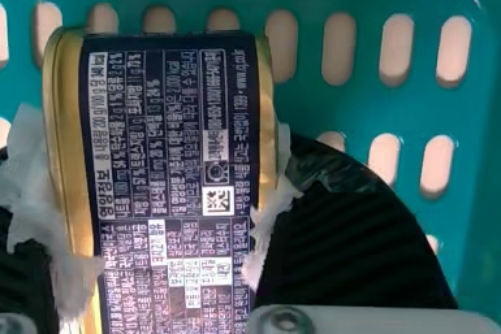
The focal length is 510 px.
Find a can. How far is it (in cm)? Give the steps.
Location: (168, 216)
Opposite edges: (64, 212), (271, 197)
Size in the image = √((271 - 64)² + (212 - 197)²) = 208 px
Real size ≈ 4.4 cm
Distance from the camera = focal length × real size / size in the image = 510 × 4.4 / 208 = 10.8 cm
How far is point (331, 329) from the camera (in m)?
0.069
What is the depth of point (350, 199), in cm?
10.4
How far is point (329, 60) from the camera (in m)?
0.157
